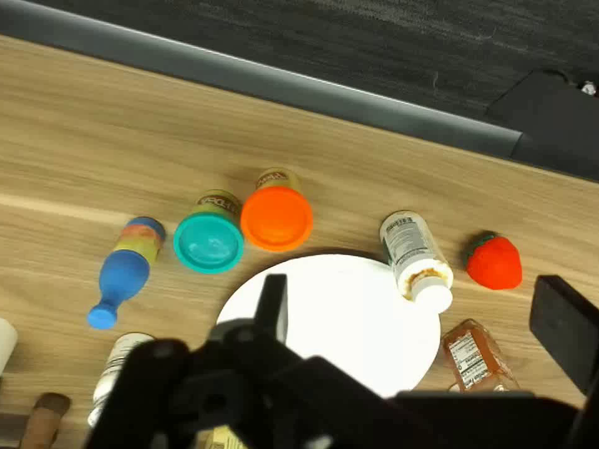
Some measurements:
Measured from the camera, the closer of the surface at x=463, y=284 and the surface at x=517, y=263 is the surface at x=517, y=263.
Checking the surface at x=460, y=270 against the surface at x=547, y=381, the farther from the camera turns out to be the surface at x=547, y=381.
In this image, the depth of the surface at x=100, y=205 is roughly 383 mm.
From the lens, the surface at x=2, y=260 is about 408 mm away.
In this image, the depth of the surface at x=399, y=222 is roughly 378 mm.
